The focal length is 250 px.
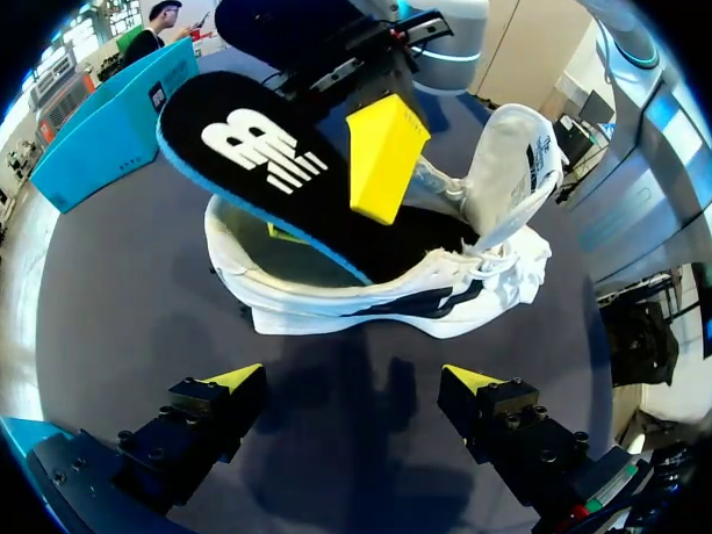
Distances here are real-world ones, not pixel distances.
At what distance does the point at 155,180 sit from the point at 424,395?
420 mm

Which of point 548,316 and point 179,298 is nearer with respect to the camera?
point 179,298

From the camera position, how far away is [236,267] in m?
0.107

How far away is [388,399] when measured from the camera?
0.587 feet

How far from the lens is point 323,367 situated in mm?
185

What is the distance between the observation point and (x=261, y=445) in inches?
5.95

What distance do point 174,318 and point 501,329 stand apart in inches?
12.63

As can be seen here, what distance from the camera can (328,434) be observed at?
162mm

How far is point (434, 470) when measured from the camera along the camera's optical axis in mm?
153

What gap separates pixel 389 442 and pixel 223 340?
0.542ft

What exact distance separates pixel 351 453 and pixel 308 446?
0.116 feet

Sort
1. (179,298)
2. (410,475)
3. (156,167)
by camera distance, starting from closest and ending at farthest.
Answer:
(410,475), (179,298), (156,167)

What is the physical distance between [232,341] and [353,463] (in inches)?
5.71

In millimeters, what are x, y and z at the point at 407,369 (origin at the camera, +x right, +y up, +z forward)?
(43, -86, 190)

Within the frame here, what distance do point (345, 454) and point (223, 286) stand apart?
0.596 ft

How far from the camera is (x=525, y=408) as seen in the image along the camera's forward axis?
57mm

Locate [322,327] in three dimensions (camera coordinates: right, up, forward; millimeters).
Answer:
(-26, -47, 186)

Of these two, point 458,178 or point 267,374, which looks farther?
point 458,178

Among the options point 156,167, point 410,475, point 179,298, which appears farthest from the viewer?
point 156,167

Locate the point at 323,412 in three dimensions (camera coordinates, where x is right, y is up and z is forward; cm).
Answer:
(-2.6, -11.6, 17.0)

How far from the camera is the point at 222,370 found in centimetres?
17.2

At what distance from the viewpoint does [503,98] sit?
1670mm
